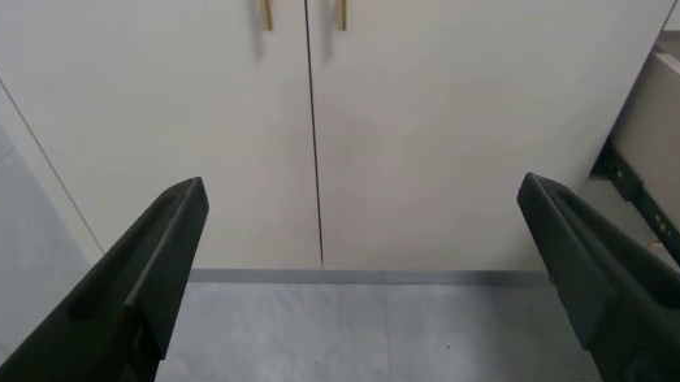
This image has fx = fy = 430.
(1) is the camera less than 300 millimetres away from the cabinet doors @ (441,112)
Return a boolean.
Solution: false
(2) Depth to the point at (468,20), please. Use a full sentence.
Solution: From the lens, the point at (468,20) is about 505 millimetres away.
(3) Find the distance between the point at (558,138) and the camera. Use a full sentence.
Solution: In camera coordinates, the point at (558,138) has a depth of 616 millimetres.
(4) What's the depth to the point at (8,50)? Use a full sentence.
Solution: From the viewpoint of this photo, the point at (8,50) is 526 millimetres away.
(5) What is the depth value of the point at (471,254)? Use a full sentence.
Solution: The point at (471,254) appears at a camera distance of 794 millimetres.
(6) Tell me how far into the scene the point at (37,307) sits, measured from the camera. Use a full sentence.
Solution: From the viewpoint of this photo, the point at (37,307) is 669 millimetres away.
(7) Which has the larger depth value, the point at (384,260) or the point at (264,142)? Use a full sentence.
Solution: Of the two, the point at (384,260) and the point at (264,142), the farther is the point at (384,260).
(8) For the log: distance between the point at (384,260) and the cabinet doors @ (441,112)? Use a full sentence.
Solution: The point at (384,260) and the cabinet doors @ (441,112) sit about 331 millimetres from each other.
